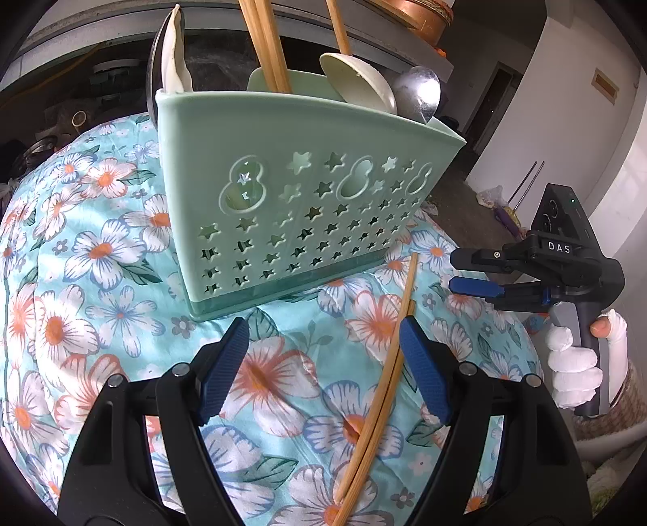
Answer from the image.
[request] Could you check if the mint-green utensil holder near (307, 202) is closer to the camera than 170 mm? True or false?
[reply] True
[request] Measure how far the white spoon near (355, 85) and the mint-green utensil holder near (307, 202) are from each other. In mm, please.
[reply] 67
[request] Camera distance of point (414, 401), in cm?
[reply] 15.1
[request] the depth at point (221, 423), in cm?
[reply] 10.5
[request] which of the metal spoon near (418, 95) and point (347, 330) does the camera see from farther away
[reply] point (347, 330)
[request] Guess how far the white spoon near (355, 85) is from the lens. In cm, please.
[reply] 10.5
